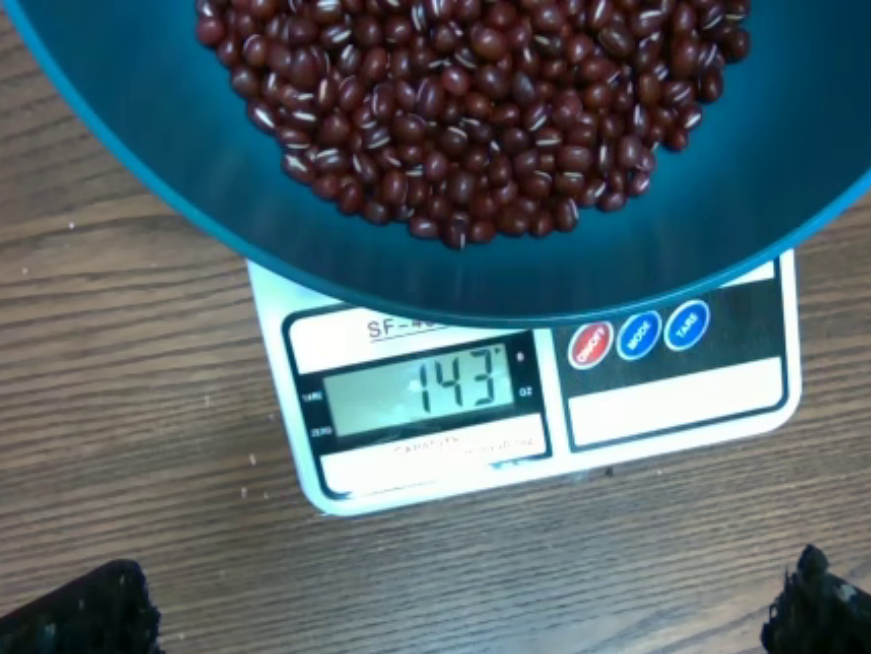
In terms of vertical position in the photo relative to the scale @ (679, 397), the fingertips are further down.
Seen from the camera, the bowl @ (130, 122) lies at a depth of 0.104 m.
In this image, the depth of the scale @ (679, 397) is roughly 0.196 m.
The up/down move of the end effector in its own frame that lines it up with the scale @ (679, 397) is 0.022 m down.
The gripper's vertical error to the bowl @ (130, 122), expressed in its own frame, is 0.061 m up.
